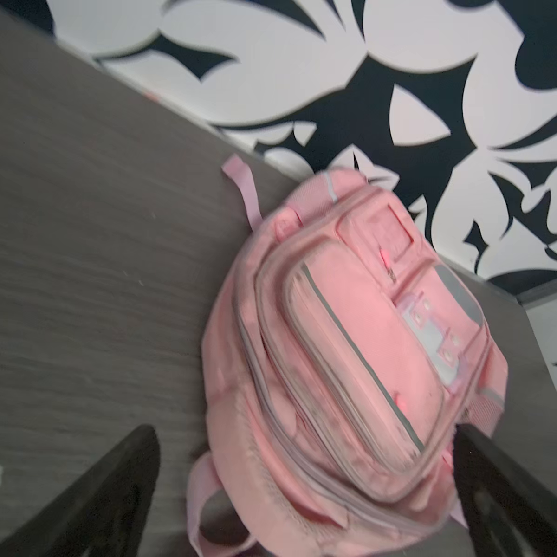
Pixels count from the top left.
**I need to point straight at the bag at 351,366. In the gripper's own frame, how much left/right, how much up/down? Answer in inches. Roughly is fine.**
2 inches right, 5 inches down.

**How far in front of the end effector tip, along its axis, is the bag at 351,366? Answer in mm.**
Around 169 millimetres.

